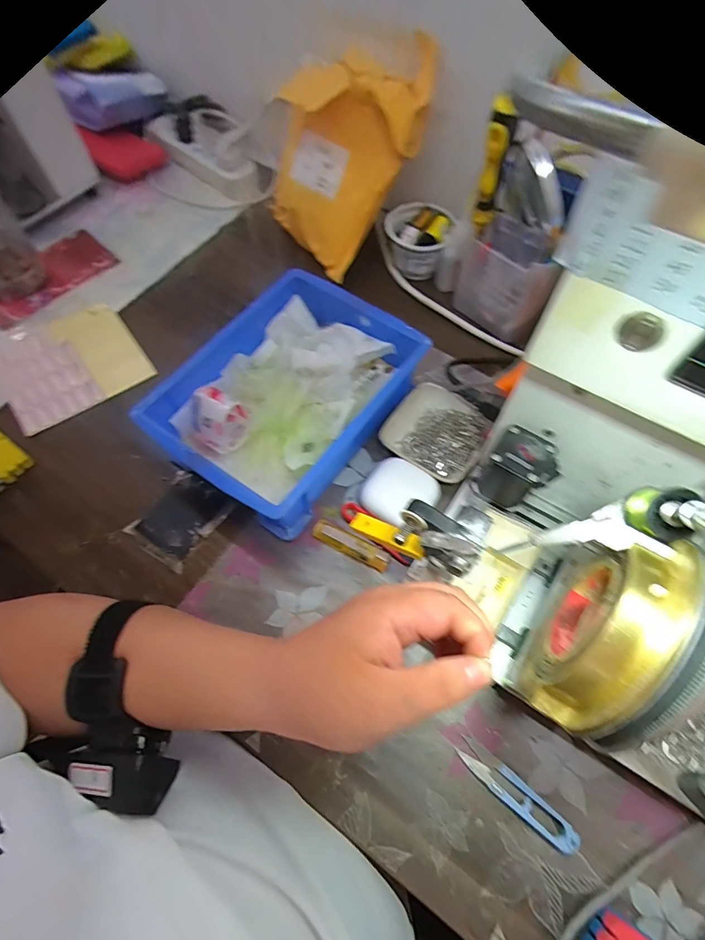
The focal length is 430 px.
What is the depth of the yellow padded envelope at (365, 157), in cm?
48.5
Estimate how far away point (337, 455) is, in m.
0.400
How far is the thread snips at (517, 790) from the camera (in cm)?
33.1
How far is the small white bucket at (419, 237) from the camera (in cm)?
53.0
